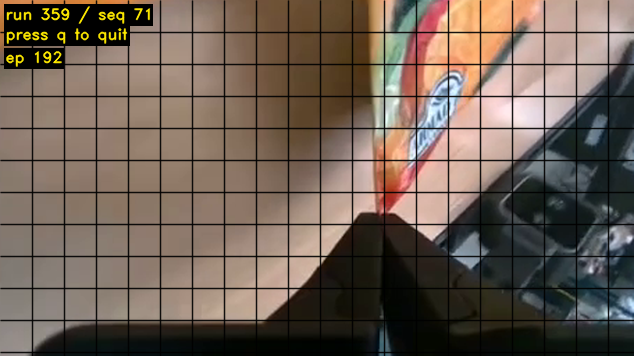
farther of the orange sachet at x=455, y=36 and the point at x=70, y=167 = the orange sachet at x=455, y=36
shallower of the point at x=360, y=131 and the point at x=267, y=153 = the point at x=267, y=153
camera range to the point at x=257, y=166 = 9.2cm
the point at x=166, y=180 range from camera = 7.7cm
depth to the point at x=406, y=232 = 9.2cm
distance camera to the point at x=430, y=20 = 10.0cm
